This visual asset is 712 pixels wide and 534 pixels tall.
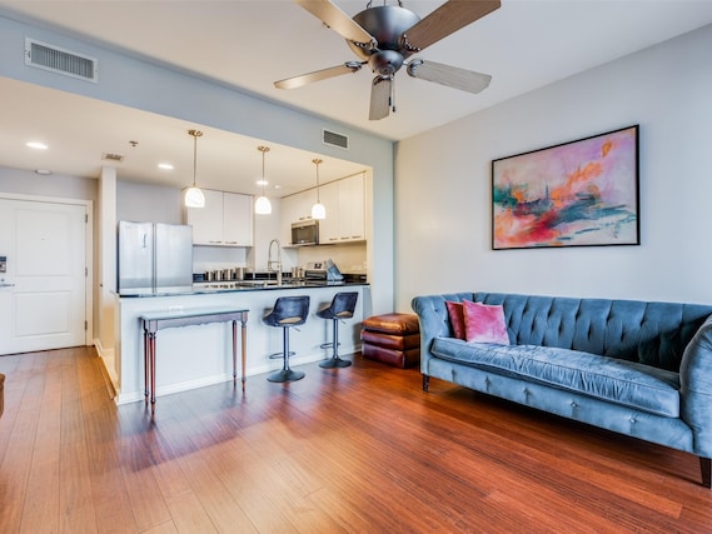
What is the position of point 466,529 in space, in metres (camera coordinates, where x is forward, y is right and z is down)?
(1.62, 0.50, 1.18)

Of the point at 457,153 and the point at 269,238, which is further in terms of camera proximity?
the point at 269,238

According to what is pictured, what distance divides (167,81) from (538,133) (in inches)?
133

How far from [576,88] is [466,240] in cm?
175

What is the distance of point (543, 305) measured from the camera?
10.6ft

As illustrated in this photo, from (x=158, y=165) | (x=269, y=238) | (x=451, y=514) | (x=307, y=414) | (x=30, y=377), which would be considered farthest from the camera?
(x=269, y=238)

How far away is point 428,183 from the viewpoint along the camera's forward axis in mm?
4544

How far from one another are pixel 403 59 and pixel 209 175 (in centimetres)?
398

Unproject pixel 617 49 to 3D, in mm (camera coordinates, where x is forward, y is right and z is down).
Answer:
(2796, 2064, -1715)

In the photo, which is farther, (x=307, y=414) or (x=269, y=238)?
(x=269, y=238)

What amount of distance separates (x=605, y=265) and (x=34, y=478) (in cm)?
416

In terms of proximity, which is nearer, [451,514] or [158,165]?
[451,514]

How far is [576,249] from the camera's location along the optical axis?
10.5ft

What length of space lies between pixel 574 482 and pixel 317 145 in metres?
3.72

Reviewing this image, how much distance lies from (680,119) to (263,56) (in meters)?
3.20

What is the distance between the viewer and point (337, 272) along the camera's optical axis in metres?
5.55

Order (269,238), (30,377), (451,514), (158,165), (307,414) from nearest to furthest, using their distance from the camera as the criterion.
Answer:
(451,514) < (307,414) < (30,377) < (158,165) < (269,238)

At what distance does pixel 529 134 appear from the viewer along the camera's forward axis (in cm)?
353

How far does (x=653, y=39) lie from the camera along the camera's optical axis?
2668mm

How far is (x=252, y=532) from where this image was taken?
165cm

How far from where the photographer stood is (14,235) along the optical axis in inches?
196

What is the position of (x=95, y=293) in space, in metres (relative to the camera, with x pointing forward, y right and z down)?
(5.50, -3.79, 0.38)

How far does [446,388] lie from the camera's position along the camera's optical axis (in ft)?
11.3
